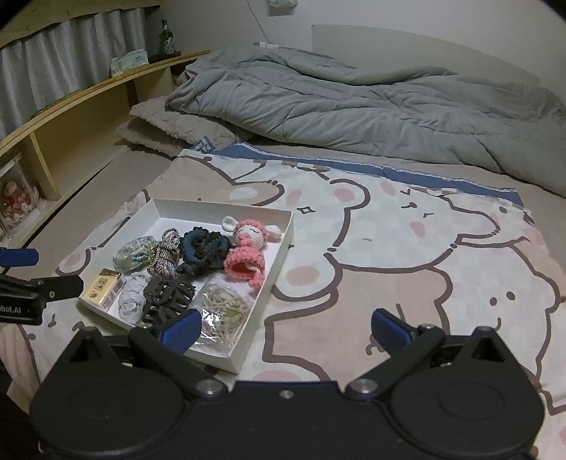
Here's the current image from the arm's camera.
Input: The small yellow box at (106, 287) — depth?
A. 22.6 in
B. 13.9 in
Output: B. 13.9 in
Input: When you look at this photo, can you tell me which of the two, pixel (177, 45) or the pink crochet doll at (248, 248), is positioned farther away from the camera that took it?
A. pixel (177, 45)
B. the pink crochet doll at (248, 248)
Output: A. pixel (177, 45)
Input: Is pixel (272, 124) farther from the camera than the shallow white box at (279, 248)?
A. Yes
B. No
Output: A. Yes
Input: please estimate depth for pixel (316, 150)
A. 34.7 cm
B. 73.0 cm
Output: B. 73.0 cm
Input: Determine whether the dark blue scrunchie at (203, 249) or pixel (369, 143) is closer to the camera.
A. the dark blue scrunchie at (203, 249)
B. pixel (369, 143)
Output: A. the dark blue scrunchie at (203, 249)
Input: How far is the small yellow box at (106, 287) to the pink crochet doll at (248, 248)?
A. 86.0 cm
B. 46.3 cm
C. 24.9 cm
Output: C. 24.9 cm
